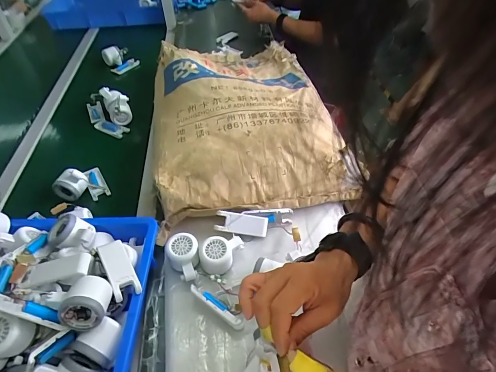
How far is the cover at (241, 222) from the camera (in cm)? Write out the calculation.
Opposite edges: (214, 225), (266, 234)
True size ≈ 10.4 cm
Size in the image = √((266 - 214)² + (234 - 225)²) = 53 px
Focal length ≈ 320 px
Depth = focal length × true size / size in the image = 320 × 10.4 / 53 = 62.8 cm
